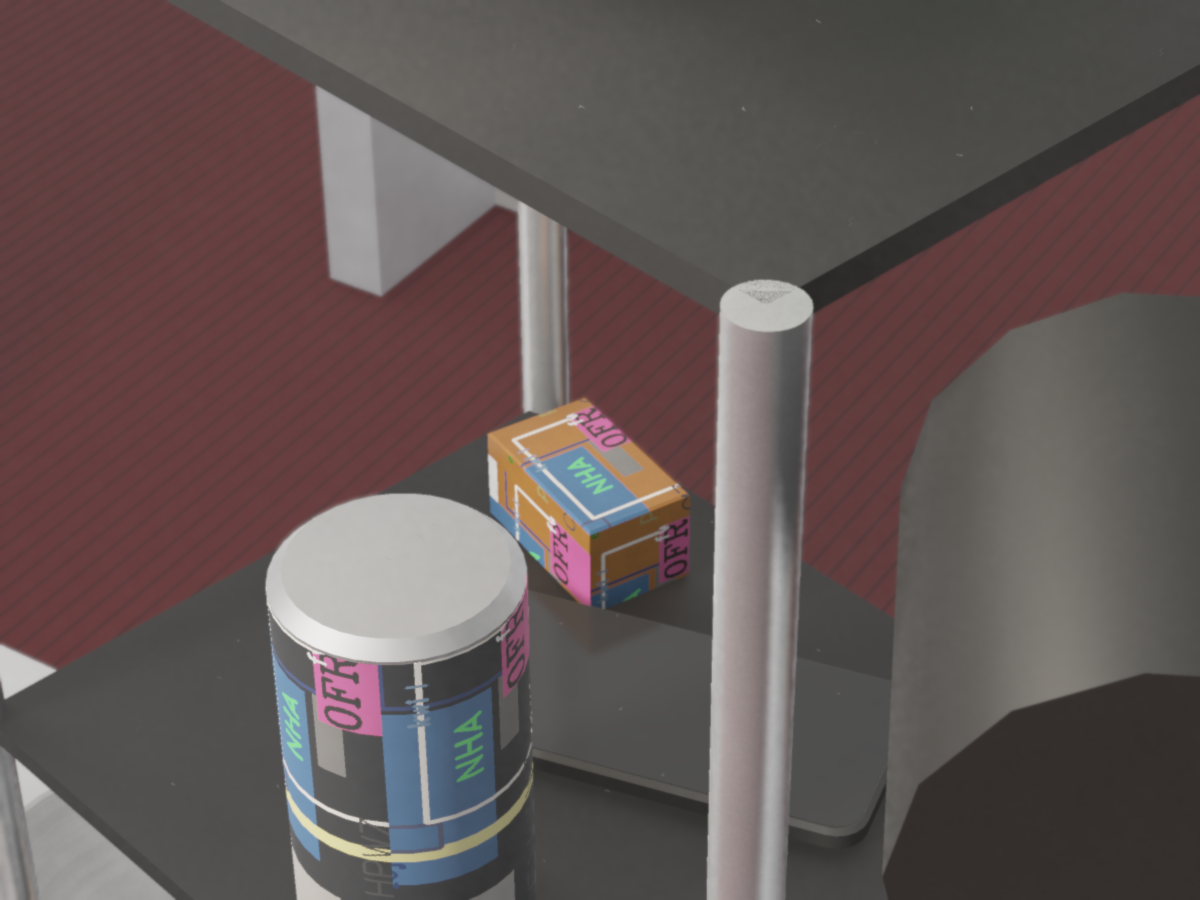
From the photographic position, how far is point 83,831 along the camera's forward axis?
122.0 centimetres

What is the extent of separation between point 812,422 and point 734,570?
242.6 centimetres

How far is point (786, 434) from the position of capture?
48.9cm

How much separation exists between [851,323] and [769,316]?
260.7 cm

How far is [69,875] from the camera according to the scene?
1208 mm

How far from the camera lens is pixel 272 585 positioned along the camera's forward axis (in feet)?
2.317

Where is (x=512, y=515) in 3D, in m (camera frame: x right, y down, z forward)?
(-0.028, 0.021, 0.907)

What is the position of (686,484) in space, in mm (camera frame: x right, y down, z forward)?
(87, 35, 2842)

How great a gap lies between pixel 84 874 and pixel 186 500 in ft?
5.356

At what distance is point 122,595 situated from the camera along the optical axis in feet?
8.882

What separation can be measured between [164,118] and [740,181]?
299.7 centimetres

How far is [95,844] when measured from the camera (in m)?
1.219

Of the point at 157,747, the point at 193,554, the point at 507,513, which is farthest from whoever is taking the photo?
the point at 193,554

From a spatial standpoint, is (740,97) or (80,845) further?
(80,845)

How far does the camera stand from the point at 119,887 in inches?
47.59

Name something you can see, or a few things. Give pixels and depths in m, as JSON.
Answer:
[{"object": "can", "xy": [405, 702], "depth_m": 0.693}]

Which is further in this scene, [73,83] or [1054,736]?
[73,83]

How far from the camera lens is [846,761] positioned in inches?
32.09
